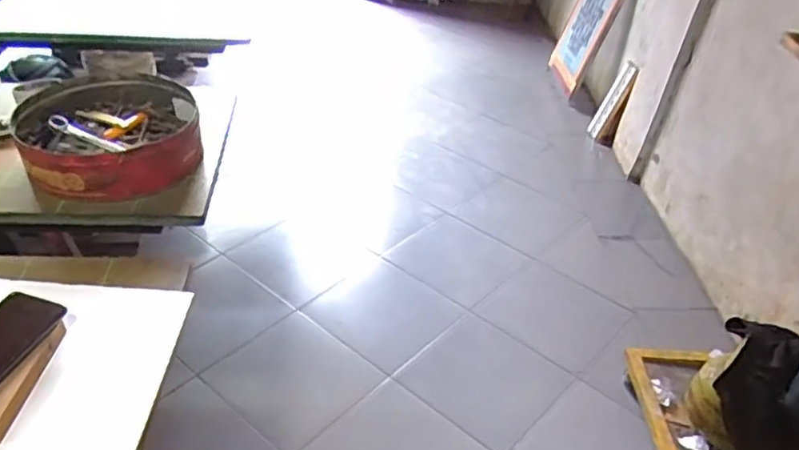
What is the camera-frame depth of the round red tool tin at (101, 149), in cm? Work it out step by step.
Edge pixels: (12, 140), (201, 137)
Actual size parallel to the image plane: about 29.4 cm
Size in the image = sqrt((201 - 12)^2 + (140 - 137)^2) = 189 px
Focal length: about 630 px
Depth = focal length * actual size / size in the image = 630 * 29.4 / 189 = 98.0 cm
